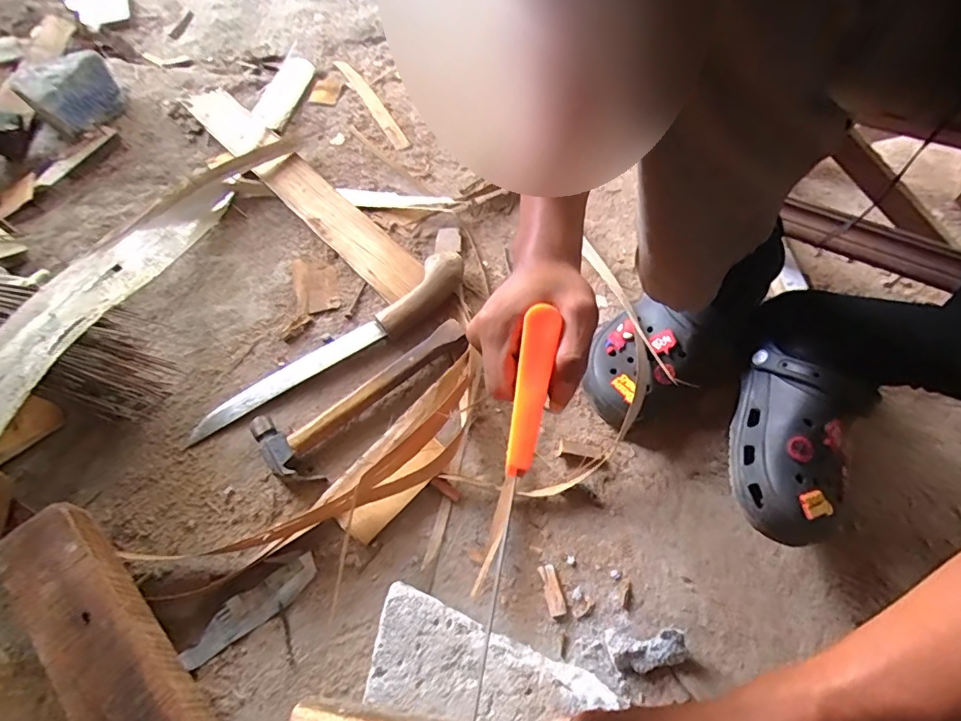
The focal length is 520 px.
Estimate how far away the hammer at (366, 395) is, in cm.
55.9
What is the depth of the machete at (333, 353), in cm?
58.9
